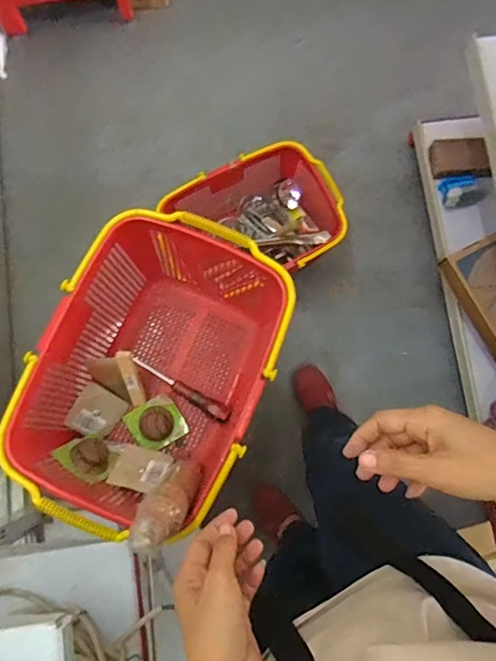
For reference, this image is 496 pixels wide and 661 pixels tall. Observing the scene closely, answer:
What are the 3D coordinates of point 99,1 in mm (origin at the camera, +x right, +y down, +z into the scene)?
(-446, -987, 1488)

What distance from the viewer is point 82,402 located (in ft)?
2.675

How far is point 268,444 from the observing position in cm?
121.9

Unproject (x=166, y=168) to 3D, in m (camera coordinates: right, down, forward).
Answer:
(-0.253, -0.503, 1.536)

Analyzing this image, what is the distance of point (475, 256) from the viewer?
119.9cm

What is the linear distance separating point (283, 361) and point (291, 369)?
0.028 metres

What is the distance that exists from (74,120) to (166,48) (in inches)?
13.90

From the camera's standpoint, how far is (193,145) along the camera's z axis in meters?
1.516

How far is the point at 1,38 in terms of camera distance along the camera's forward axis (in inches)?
59.74

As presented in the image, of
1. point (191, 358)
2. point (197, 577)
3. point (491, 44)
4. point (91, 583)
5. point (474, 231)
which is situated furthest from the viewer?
point (474, 231)

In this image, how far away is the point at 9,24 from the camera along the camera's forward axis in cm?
151.4

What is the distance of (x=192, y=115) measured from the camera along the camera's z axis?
1489 mm

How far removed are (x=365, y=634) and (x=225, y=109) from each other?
5.017 feet

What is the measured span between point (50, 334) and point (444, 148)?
43.11 inches

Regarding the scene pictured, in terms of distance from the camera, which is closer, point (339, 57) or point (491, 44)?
point (491, 44)

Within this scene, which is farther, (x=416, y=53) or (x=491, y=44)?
(x=416, y=53)

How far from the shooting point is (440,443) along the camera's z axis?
0.375 metres

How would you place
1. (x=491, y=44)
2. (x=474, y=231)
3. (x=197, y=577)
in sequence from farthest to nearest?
(x=474, y=231) → (x=491, y=44) → (x=197, y=577)

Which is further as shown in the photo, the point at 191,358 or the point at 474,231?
the point at 474,231

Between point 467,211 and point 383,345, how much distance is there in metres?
0.406

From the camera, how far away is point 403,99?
4.662ft

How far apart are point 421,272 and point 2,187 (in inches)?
47.51

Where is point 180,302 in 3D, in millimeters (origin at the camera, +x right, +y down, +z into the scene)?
(-122, -51, 894)
